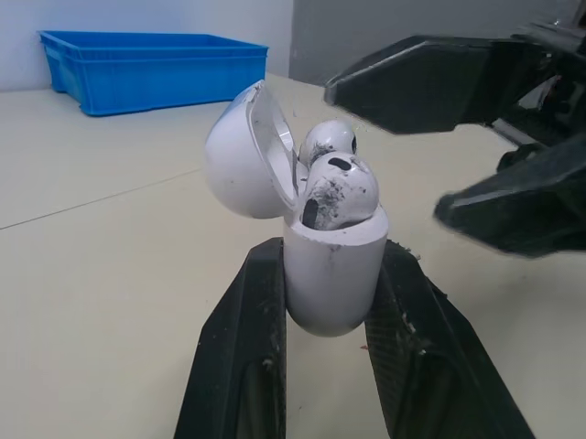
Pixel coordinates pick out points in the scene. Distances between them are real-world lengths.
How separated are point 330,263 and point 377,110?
2.14 inches

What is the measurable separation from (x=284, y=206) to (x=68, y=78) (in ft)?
1.733

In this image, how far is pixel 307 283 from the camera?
0.069 m

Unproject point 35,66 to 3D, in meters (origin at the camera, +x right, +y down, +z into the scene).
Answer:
(-0.386, -0.230, 0.529)

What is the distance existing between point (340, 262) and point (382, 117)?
0.181ft

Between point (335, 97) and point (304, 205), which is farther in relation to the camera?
point (335, 97)

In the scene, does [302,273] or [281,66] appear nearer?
[302,273]

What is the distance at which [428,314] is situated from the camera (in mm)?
62

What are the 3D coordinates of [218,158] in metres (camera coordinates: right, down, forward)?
(-0.014, -0.011, 0.066)

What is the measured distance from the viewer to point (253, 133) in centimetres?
6.5

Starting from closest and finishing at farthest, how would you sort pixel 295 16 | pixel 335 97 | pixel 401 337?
pixel 401 337, pixel 335 97, pixel 295 16

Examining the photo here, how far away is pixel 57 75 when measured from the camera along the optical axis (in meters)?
0.513

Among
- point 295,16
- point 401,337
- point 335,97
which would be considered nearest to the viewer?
point 401,337

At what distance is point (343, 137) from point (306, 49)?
86.9 cm

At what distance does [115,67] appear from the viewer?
0.432 metres

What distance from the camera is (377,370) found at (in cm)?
7.1

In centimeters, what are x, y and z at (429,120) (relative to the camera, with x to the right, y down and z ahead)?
(4.2, -3.1, 11.1)

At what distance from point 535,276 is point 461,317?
0.213 meters

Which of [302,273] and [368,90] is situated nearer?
[302,273]

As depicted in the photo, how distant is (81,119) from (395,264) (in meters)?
0.479

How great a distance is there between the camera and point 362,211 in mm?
64

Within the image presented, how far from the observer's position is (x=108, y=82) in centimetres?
43.6

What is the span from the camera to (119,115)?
18.03 inches
